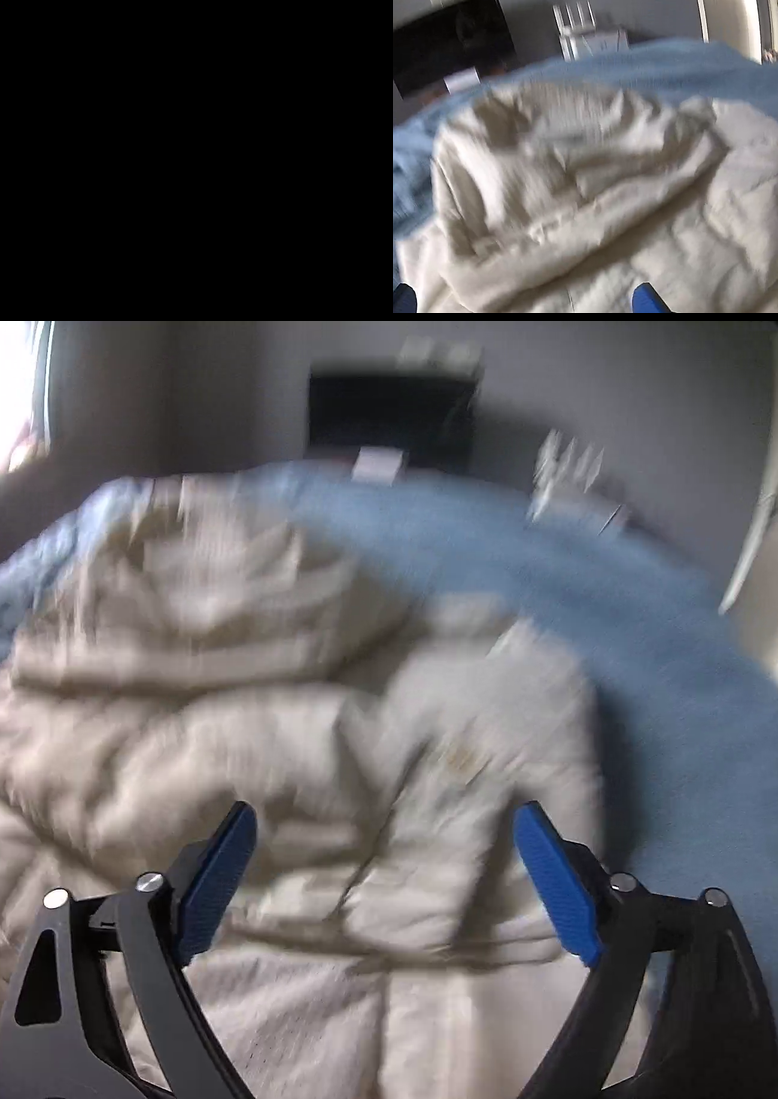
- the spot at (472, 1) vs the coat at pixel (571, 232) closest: the coat at pixel (571, 232)
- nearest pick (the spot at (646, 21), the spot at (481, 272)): the spot at (481, 272)
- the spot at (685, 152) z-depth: 27 cm
